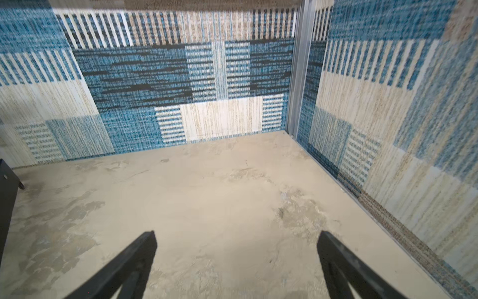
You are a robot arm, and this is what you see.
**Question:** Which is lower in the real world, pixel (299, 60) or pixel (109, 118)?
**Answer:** Pixel (109, 118).

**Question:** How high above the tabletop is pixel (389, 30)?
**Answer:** Approx. 255 mm.

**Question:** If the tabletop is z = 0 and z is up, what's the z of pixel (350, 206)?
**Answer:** Approx. 0 mm.

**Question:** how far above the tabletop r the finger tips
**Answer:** Approx. 160 mm.

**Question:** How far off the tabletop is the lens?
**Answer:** Approx. 253 mm.

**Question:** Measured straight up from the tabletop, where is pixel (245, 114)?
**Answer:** Approx. 54 mm.

